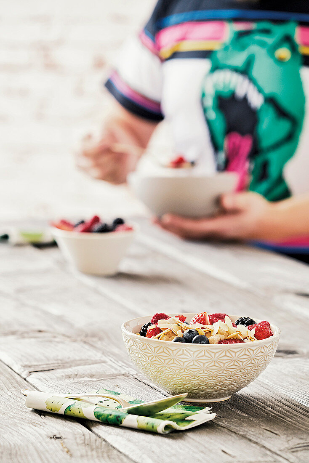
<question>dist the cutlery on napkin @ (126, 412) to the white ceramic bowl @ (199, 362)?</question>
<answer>about 8.3 cm</answer>
